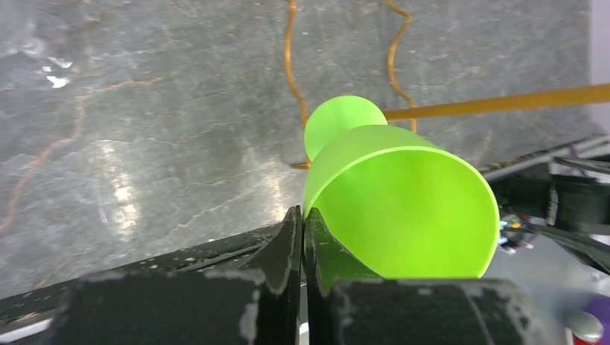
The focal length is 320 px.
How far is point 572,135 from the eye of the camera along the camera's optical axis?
1.987ft

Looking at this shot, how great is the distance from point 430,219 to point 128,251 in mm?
305

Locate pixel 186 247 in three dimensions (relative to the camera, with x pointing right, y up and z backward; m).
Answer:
(-0.131, -0.083, -0.356)

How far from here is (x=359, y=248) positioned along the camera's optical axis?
0.18 metres

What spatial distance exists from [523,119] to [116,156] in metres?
0.61

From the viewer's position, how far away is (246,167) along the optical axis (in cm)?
37.2

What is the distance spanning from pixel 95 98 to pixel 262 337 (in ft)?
1.14

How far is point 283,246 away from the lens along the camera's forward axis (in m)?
0.10

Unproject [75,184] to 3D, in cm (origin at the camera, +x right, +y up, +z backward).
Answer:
(-22.1, -1.2, -31.1)

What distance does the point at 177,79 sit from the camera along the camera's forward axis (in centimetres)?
33.6

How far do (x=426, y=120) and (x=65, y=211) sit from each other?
0.45 metres

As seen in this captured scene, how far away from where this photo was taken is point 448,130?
0.48 meters

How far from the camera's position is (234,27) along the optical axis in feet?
1.16

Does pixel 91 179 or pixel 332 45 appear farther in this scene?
pixel 332 45

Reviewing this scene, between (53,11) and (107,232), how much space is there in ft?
0.69

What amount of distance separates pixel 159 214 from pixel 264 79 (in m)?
0.19

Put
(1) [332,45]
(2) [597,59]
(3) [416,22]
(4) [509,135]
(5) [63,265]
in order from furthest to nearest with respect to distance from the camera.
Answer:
(2) [597,59], (4) [509,135], (3) [416,22], (1) [332,45], (5) [63,265]

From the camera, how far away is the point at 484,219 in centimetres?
13.5

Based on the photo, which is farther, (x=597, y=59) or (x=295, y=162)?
(x=597, y=59)

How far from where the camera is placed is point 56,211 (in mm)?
306

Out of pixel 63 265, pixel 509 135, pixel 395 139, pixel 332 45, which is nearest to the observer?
pixel 395 139

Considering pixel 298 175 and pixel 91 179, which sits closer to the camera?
pixel 91 179

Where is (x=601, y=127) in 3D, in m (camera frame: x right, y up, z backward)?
(0.605, 0.091, -0.643)
